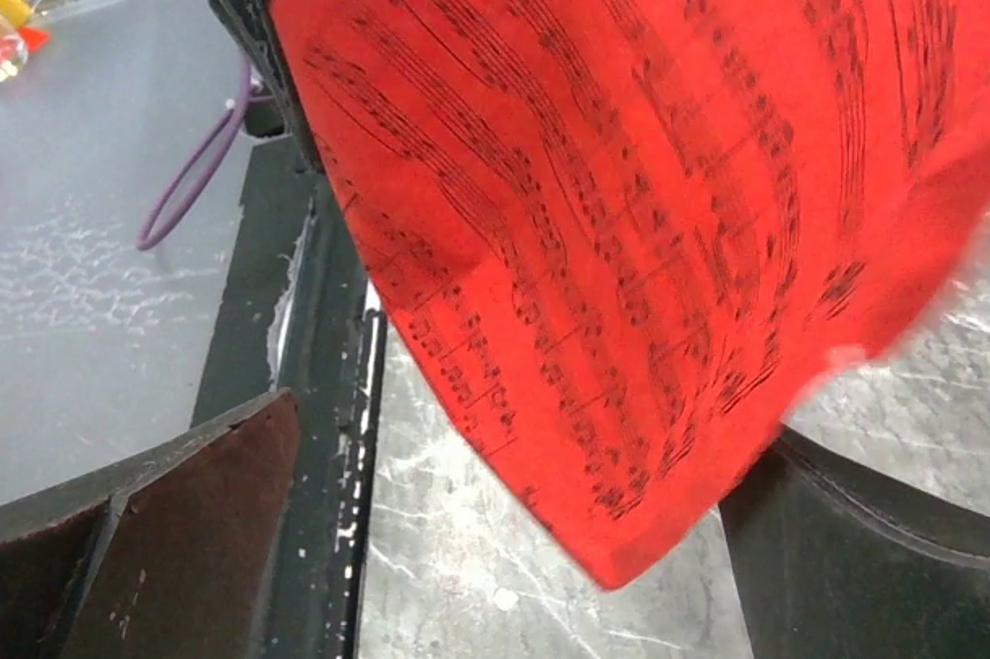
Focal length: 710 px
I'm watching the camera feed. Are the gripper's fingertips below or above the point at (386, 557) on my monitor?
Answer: above
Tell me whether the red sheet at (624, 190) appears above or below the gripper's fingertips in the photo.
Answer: above
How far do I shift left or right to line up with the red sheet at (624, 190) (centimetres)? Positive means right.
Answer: 3
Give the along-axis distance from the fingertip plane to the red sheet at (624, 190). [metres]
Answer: 0.07
